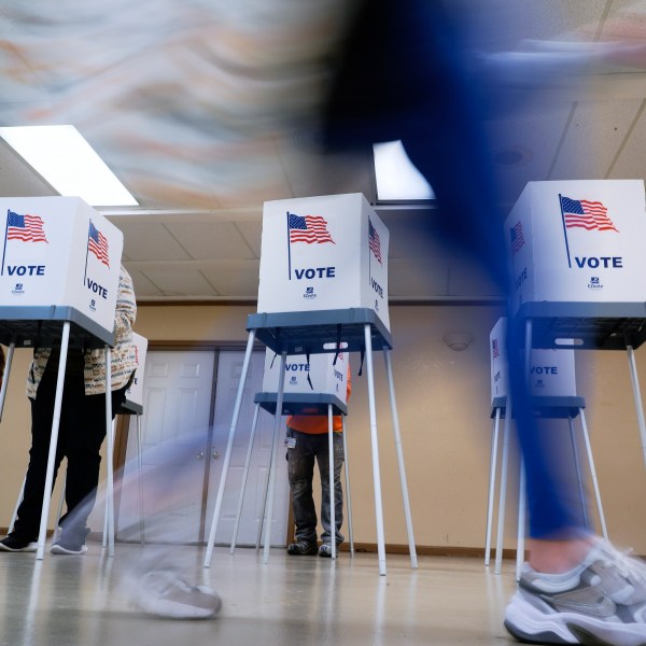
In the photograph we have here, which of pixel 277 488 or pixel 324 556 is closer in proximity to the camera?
pixel 324 556

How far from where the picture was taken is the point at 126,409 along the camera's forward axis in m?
3.86

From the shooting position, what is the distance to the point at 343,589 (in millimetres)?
1223

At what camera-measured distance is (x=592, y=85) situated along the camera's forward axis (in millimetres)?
599

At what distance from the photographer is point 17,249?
6.76 ft

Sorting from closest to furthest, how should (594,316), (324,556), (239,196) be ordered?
(239,196) → (594,316) → (324,556)

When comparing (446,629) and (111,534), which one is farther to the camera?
(111,534)

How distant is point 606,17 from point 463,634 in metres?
0.63

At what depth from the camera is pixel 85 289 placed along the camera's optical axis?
2.09 meters

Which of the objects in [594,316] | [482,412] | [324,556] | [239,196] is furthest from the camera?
[482,412]

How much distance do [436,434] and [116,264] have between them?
3598 millimetres

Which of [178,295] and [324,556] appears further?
[178,295]

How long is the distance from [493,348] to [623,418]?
2686 mm

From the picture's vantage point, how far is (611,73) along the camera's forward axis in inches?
23.8

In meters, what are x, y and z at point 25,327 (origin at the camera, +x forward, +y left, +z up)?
(2.11, 0.92, -0.01)

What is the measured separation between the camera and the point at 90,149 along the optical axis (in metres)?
0.83

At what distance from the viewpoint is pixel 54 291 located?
2006 millimetres

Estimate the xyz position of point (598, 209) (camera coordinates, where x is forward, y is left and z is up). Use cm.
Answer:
(192, -77, 32)

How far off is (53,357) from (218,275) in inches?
126

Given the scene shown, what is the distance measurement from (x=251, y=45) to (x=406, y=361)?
515 centimetres

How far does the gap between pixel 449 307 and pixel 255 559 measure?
11.3 ft

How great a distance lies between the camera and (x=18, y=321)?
80.1 inches

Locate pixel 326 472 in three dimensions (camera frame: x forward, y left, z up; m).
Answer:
(3.52, -0.02, -0.77)
